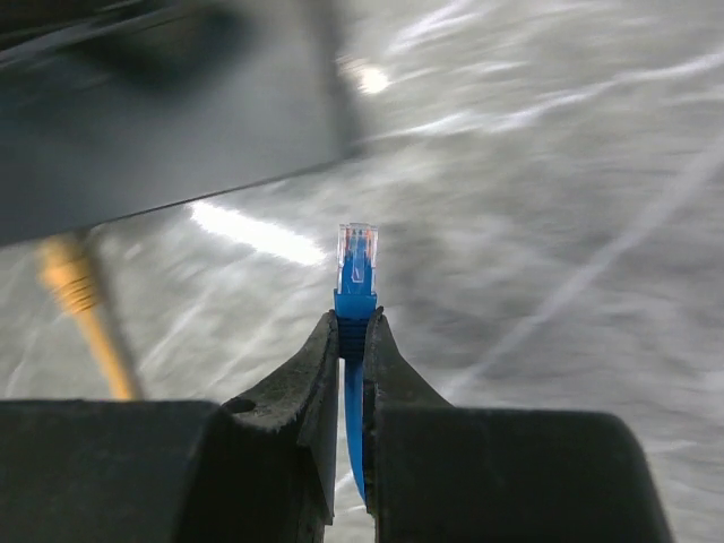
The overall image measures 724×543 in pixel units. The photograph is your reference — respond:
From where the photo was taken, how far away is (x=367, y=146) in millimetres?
165

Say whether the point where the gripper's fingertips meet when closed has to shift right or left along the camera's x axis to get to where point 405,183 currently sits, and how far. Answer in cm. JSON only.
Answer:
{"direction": "right", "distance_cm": 1.8}

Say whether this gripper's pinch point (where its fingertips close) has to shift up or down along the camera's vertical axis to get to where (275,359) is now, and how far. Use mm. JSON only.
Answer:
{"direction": "down", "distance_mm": 21}

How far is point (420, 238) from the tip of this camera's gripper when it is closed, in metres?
0.045

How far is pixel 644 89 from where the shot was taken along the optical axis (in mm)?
148

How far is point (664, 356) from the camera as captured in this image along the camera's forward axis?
172 mm

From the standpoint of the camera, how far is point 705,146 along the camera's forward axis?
0.150 m

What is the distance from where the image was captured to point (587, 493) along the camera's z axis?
0.098 ft

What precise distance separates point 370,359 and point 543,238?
9.7 centimetres

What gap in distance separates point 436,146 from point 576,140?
0.049 metres

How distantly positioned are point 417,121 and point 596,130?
6.2 cm

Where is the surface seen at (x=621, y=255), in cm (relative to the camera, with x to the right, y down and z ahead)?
(9.3, -0.5, 16.3)

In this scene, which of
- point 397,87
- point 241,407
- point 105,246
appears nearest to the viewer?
point 241,407

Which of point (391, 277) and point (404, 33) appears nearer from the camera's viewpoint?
point (404, 33)

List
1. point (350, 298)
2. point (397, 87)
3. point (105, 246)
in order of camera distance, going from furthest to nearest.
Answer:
point (105, 246)
point (397, 87)
point (350, 298)

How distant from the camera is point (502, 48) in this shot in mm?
150

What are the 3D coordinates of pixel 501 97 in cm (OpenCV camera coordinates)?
(4.6, -6.0, 15.4)

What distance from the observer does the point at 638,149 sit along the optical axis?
0.153m

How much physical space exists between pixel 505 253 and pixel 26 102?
17.6cm

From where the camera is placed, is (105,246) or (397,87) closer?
(397,87)

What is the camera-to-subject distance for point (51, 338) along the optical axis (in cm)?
20.8

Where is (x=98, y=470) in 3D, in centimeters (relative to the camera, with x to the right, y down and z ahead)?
(-1.9, 1.4, 3.1)

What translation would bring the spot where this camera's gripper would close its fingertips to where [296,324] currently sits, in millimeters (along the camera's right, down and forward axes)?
(-26, 5, 40)

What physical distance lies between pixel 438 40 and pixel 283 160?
0.224 feet

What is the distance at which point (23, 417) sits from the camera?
34mm

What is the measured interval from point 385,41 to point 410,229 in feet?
0.220

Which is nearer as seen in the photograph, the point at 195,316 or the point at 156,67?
the point at 156,67
